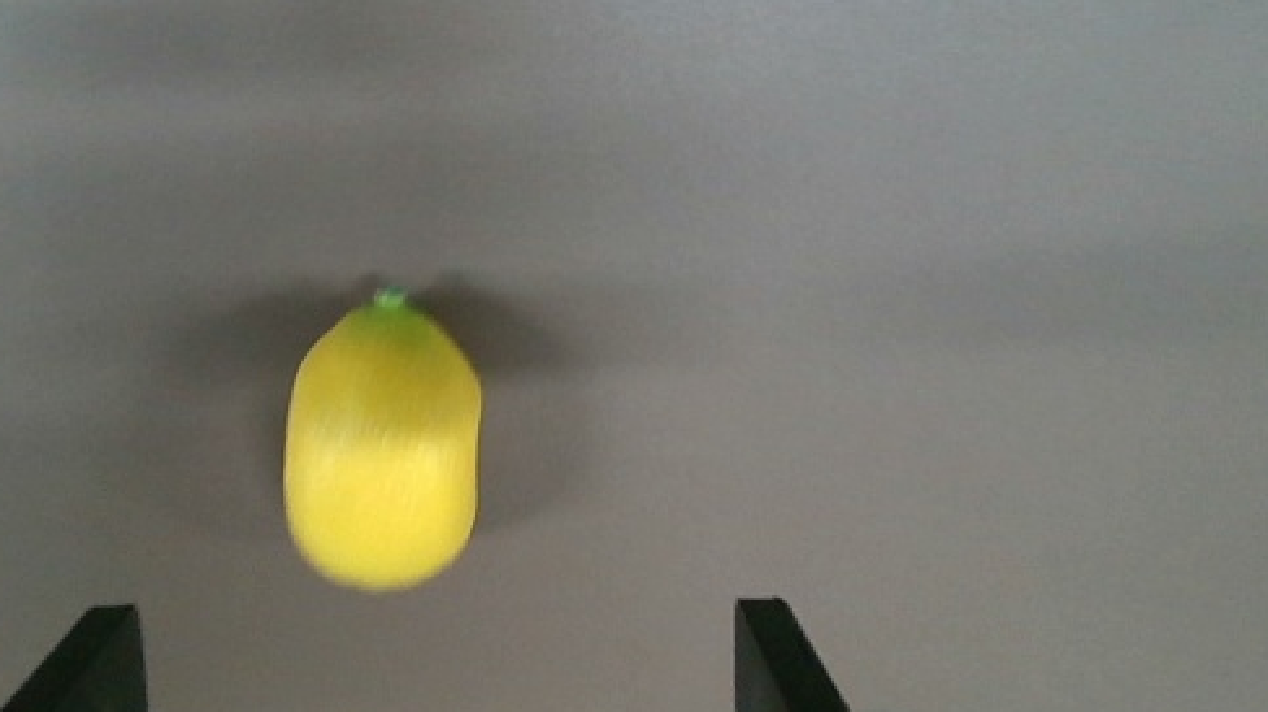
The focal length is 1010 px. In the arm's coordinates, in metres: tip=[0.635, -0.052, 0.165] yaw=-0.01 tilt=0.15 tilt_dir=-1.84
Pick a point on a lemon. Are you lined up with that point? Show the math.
Lemon: at (383, 406)
Where the gripper would land: (488, 301)
Gap right in the image ≈ -0.027 m
Gap up in the image ≈ -0.014 m
Image right, in the arm's axes = (cos(yaw), sin(yaw)) = (cos(-0.01), sin(-0.01)) = (1.000, -0.010)
Image up, in the arm's axes = (-sin(yaw), cos(yaw)) = (0.010, 1.000)
Move = gap right × image right + gap up × image up = -0.027 × (1.000, -0.010) + (-0.014) × (0.010, 1.000) = (-0.027, -0.014) m
Goal = tip + move = (0.635, -0.052) + (-0.027, -0.014) = (0.608, -0.066) m
Distance to move = √((-0.027)² + (-0.014)²) = 0.030 m
Lined up (within 0.02 m)? 0.030 ≥ 0.02, so no
